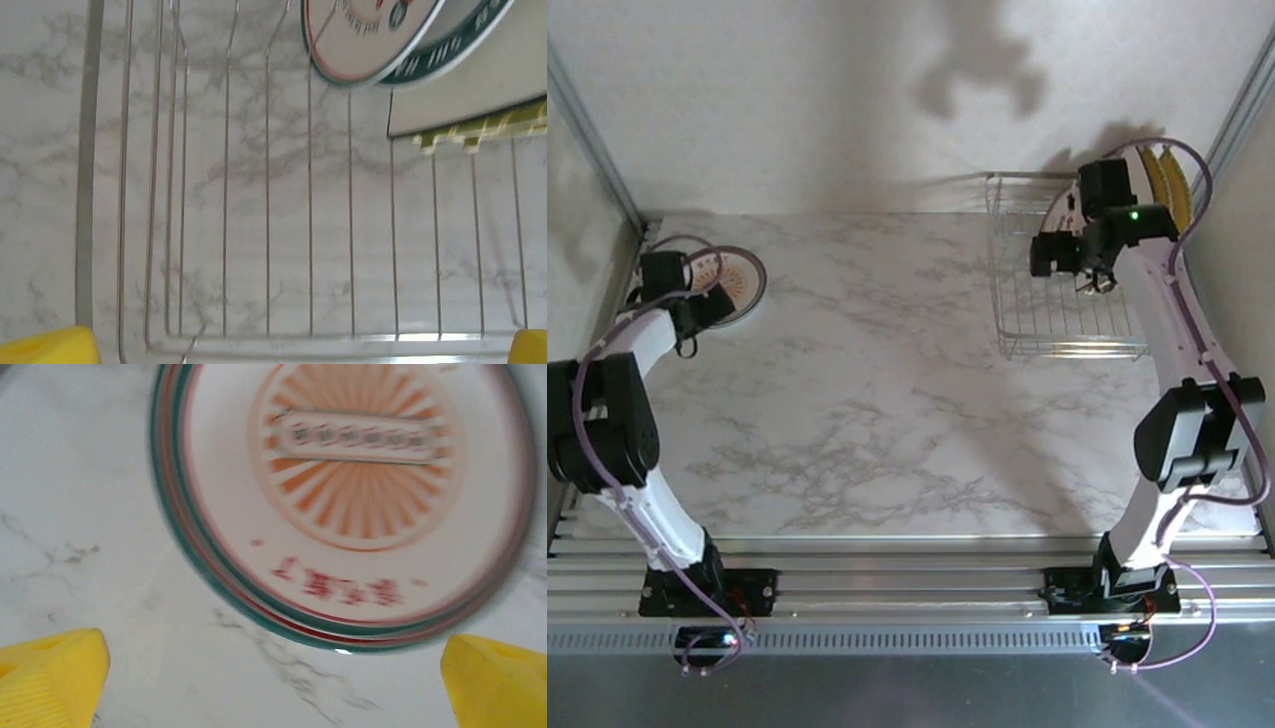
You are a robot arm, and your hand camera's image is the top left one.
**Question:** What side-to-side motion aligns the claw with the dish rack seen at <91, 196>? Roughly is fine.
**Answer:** Left by 17 cm.

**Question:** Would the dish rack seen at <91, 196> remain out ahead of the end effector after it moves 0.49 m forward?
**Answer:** No.

